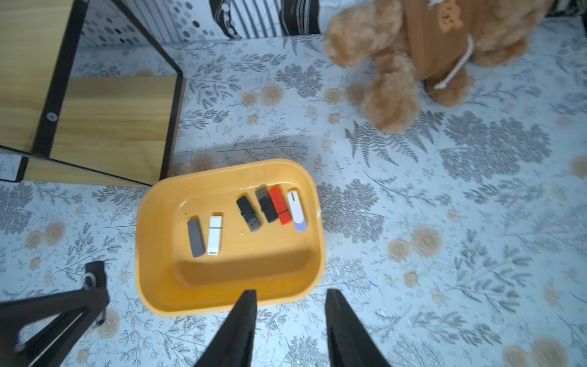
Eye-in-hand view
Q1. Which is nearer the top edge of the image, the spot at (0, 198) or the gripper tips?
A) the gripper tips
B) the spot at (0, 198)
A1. B

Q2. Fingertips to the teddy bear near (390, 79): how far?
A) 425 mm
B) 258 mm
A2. B

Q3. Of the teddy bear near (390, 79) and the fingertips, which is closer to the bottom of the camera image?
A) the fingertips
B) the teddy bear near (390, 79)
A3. A

